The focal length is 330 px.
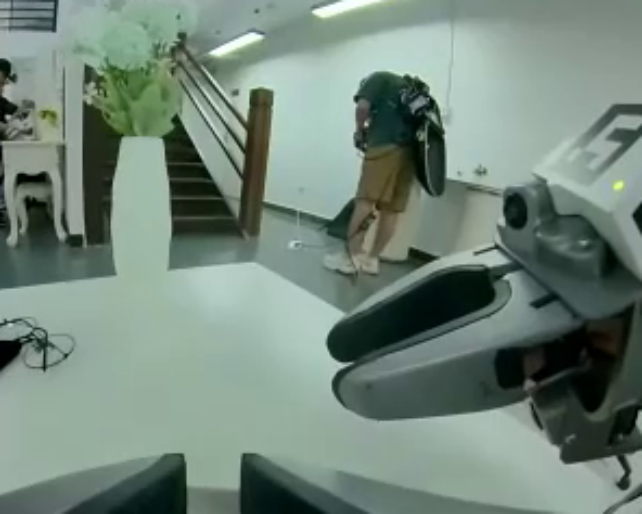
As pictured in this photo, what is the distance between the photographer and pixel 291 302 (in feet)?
1.588

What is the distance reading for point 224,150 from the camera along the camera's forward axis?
3091 mm

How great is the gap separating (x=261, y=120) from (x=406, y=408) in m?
2.770

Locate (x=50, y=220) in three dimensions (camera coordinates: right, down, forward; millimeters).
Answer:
(-2482, -424, 2396)

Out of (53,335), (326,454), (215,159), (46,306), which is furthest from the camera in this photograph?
(215,159)

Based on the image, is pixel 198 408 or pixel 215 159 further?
pixel 215 159

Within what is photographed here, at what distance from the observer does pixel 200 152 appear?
3400mm

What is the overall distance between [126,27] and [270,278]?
42.2cm

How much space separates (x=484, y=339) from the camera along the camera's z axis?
0.130 m

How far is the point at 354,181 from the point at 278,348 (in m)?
3.274

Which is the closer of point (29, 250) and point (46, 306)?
point (46, 306)

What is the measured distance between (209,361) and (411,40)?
351.0 cm

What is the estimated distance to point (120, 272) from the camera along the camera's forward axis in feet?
1.113

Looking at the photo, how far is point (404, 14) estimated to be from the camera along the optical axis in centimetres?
291.5

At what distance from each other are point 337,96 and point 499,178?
1.827 m

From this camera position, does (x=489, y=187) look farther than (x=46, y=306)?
Yes

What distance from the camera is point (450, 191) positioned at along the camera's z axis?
108.64 inches

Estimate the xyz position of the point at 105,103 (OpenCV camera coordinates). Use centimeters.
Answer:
(-20.1, -16.2, 26.5)

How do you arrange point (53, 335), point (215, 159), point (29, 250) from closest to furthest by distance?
point (53, 335) → point (29, 250) → point (215, 159)

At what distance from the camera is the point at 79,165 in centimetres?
178.0

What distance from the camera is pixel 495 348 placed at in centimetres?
12.4

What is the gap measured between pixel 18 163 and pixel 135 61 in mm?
2311

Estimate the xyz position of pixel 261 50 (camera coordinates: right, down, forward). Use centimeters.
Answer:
(-63.5, -277.3, 407.2)
